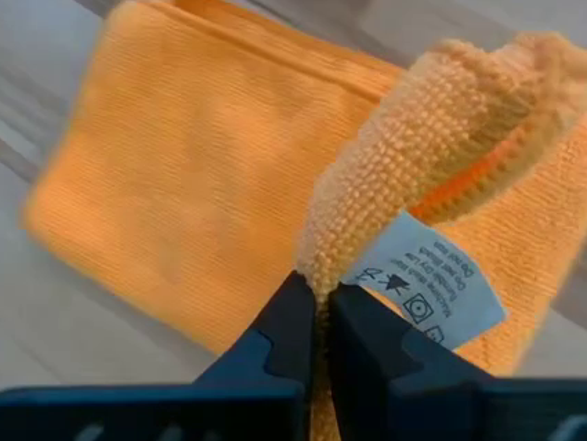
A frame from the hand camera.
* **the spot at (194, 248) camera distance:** 21.2 cm
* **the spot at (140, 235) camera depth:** 21.9 cm
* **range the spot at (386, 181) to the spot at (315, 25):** 13.9 cm
